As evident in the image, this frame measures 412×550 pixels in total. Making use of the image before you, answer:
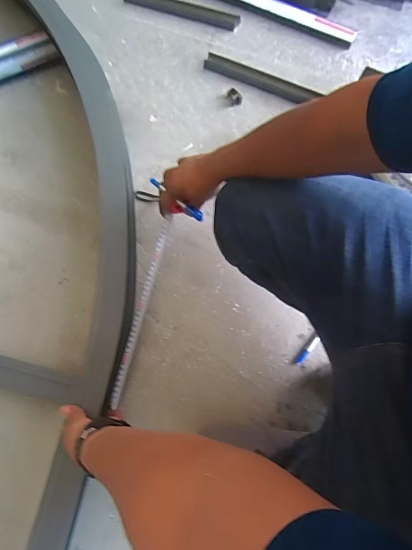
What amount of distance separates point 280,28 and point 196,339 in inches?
33.43

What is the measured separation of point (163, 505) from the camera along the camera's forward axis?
9.02 inches

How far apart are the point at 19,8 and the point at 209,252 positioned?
0.86m

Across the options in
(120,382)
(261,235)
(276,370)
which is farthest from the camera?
(276,370)

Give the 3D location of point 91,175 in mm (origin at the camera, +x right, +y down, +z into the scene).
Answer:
(-259, -220, 786)

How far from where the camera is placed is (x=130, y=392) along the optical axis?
2.106ft

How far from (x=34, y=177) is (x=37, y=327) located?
1.159 ft

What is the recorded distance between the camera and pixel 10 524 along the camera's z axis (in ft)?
1.80

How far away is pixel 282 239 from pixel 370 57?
789 mm

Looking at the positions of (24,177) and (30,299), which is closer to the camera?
(30,299)

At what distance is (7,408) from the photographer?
0.63m

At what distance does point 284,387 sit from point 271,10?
963mm

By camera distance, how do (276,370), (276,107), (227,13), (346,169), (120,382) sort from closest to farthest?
(346,169)
(120,382)
(276,370)
(276,107)
(227,13)

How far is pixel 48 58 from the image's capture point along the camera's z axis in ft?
2.84

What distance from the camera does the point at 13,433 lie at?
61.1 centimetres

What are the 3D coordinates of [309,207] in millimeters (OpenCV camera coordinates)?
(129, -83, 463)

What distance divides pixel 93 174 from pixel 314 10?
0.73 m

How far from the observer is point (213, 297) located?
0.73 meters

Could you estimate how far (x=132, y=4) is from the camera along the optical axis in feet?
3.22

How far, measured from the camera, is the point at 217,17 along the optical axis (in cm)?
97.8

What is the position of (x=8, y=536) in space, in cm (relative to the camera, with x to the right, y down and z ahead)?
(-32.7, 43.3, 53.9)

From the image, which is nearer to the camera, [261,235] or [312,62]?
[261,235]

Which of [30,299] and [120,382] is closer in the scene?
[120,382]
